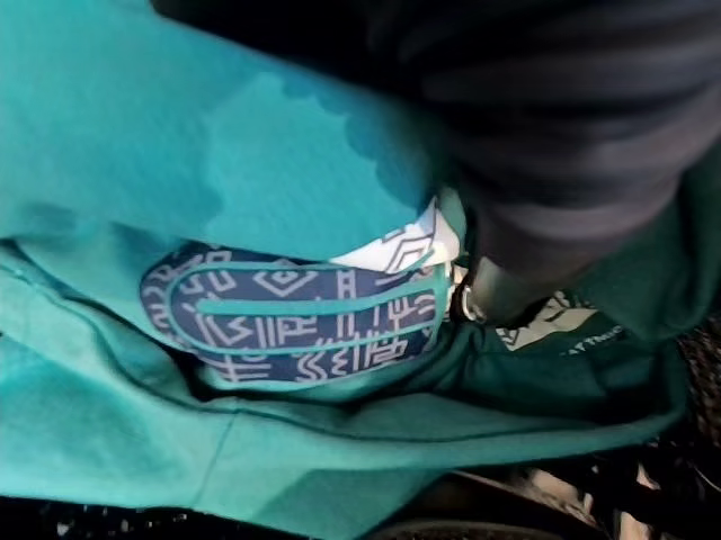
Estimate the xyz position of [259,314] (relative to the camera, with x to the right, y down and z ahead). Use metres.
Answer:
(-0.029, 0.006, 0.093)

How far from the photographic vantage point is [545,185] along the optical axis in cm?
7.7

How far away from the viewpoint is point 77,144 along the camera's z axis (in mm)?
76

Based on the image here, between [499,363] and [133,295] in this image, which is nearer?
[133,295]

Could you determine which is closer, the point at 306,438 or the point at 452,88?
the point at 452,88

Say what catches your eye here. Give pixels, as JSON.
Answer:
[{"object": "teal garment", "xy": [170, 147]}]

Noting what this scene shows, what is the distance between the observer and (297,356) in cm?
10.3

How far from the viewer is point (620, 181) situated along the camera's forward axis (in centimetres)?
7.3

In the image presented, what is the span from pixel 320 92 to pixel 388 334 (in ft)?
0.219

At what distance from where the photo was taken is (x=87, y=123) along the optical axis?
74mm

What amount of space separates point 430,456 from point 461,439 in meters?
0.013

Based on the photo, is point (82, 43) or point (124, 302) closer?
point (82, 43)

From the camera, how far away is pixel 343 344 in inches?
4.12

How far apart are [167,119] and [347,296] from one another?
5.7 centimetres

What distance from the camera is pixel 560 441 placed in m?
0.132

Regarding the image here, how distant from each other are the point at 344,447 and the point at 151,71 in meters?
0.107

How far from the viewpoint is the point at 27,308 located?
0.094m

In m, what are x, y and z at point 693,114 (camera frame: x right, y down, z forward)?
(0.058, -0.032, 0.062)
